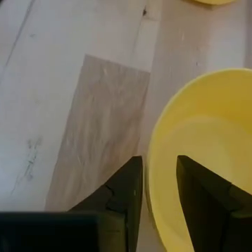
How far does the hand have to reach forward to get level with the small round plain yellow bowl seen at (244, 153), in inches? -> 1.8
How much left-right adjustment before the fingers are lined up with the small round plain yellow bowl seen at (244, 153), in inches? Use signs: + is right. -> 2.4
